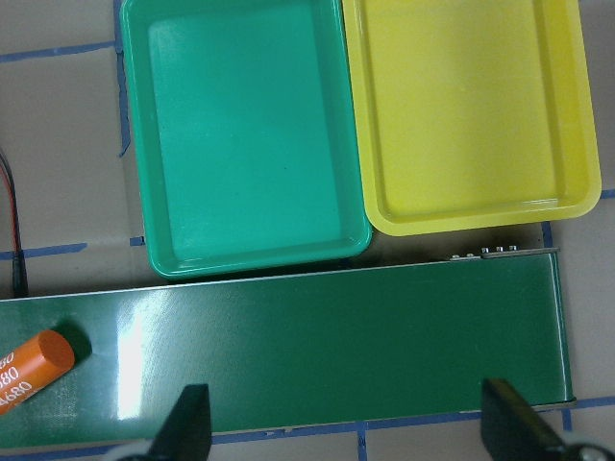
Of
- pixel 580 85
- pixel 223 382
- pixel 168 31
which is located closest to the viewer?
pixel 223 382

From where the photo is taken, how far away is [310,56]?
52.6 centimetres

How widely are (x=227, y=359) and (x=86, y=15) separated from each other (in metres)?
0.440

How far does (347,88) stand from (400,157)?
10.0cm

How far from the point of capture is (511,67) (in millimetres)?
522

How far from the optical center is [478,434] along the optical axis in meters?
0.510

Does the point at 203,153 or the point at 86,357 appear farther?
the point at 203,153

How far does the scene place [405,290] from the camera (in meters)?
0.446

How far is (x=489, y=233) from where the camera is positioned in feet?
1.701

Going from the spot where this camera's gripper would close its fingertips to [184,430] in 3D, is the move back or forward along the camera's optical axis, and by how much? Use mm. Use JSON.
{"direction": "back", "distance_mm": 43}

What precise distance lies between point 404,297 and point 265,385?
0.163 meters

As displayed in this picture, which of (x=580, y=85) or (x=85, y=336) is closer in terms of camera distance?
(x=85, y=336)

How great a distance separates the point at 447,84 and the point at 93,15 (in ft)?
1.411

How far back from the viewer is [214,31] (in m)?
0.528

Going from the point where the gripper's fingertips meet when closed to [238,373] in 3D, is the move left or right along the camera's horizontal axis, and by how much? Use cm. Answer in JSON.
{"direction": "left", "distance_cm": 8.2}

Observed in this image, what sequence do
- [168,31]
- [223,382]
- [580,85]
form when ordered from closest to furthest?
[223,382] < [580,85] < [168,31]

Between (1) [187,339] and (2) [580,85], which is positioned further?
(2) [580,85]

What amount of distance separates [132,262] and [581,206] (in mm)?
510

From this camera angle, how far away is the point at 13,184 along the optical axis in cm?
53.0

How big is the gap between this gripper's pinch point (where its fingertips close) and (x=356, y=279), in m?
0.290

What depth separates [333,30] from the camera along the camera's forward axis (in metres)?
0.517

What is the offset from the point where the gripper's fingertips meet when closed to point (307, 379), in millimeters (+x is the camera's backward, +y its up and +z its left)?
(-284, -91, 13)

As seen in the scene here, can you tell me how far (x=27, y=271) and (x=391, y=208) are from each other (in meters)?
0.434

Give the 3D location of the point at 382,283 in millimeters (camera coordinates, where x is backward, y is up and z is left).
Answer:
(-447, -53, -73)

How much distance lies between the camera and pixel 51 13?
536 millimetres

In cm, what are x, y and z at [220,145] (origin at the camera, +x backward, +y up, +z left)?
(-52.4, 10.0, 10.4)

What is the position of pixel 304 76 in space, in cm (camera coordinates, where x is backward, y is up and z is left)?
(-52.5, 18.1, 0.6)
